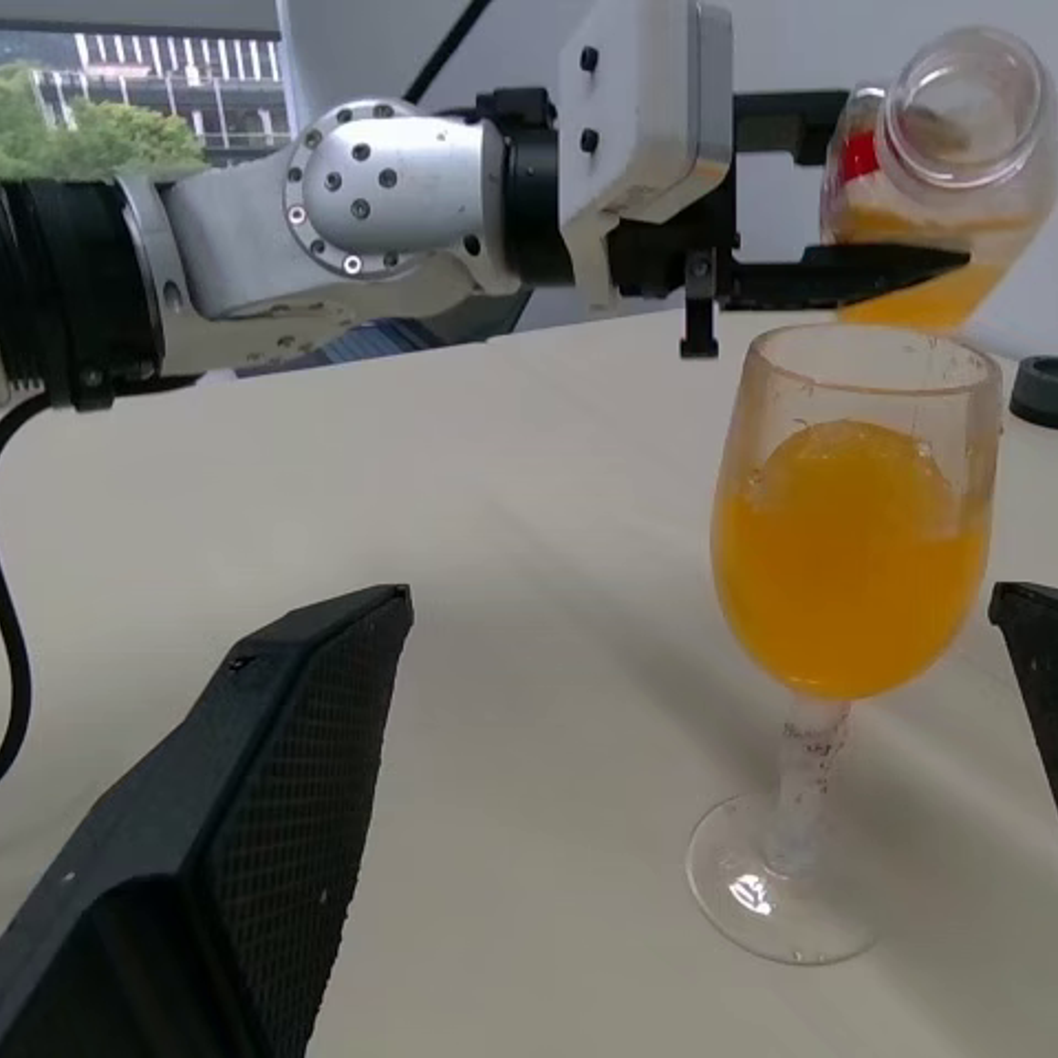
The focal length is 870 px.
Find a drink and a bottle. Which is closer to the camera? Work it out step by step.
Drink: pixel (849, 549), depth ≈ 18.9 cm
Bottle: pixel (942, 155), depth ≈ 22.3 cm
Depths: 18.9 < 22.3
Answer: drink
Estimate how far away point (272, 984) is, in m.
0.07
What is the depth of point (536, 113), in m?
0.26
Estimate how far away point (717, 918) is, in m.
0.27
